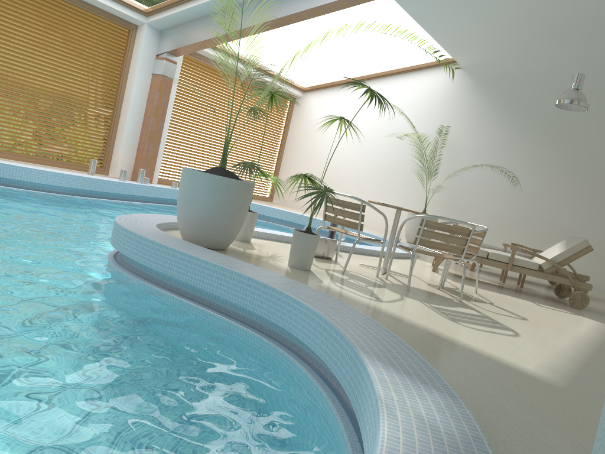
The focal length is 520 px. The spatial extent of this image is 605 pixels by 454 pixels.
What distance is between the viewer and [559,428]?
2.16 meters

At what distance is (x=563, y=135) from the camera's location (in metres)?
10.7

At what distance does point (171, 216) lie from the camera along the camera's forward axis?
5.66m

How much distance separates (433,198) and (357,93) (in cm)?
349

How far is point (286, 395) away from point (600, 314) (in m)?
5.45

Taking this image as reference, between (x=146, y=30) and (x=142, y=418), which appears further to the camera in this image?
(x=146, y=30)

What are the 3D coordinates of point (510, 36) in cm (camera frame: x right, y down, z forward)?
(410, -374, 1031)

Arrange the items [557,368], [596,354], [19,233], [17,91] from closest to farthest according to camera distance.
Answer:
[557,368], [596,354], [19,233], [17,91]

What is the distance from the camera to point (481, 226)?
19.1ft

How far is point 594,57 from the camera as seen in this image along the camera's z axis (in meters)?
10.5

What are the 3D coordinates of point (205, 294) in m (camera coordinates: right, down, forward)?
(-0.69, 0.48, 3.75)

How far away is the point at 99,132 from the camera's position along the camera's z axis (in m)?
10.4

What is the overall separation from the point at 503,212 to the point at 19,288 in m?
10.1

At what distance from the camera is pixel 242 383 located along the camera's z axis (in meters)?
2.52

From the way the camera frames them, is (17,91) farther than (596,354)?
Yes

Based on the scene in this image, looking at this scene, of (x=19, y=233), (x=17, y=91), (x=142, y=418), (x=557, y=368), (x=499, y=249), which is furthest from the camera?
(x=17, y=91)

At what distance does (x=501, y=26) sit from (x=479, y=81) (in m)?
1.95

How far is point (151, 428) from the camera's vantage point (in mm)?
1926

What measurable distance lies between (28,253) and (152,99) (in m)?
7.02

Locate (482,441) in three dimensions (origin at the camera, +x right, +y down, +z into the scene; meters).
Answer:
(0.57, 0.68, 1.65)

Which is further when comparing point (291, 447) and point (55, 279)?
point (55, 279)

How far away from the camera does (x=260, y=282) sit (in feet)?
10.9

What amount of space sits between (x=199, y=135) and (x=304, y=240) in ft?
28.3
